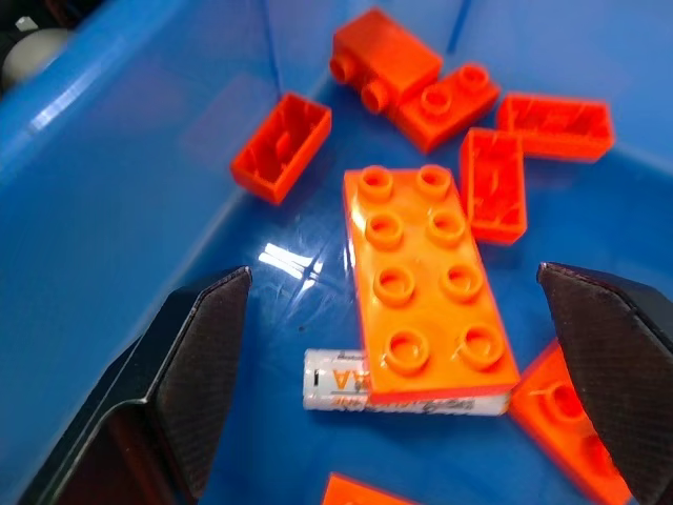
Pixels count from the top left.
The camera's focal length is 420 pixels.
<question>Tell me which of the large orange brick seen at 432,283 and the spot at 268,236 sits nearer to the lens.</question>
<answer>The large orange brick seen at 432,283</answer>
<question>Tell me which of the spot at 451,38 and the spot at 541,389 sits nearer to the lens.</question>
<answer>The spot at 541,389</answer>
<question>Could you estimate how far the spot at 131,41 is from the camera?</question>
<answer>Roughly 8.2 cm</answer>
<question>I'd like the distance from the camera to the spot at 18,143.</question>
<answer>Roughly 7.1 cm</answer>
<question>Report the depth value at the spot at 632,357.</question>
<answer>Roughly 6.9 cm</answer>
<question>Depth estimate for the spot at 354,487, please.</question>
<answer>Roughly 9.8 cm</answer>
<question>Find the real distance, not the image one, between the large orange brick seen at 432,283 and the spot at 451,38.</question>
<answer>Roughly 9.8 cm</answer>
